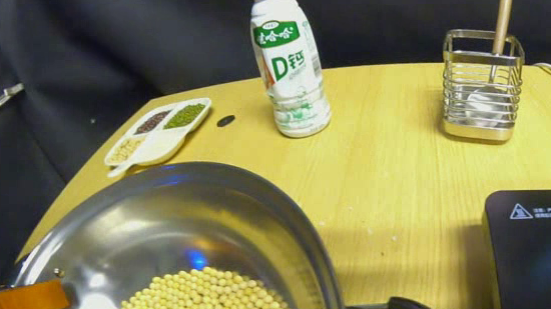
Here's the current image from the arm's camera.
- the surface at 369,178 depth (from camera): 27.6 cm
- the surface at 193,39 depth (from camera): 64.2 cm
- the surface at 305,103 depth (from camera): 33.8 cm
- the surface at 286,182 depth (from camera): 30.7 cm
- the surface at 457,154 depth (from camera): 26.7 cm
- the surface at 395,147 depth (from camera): 30.3 cm
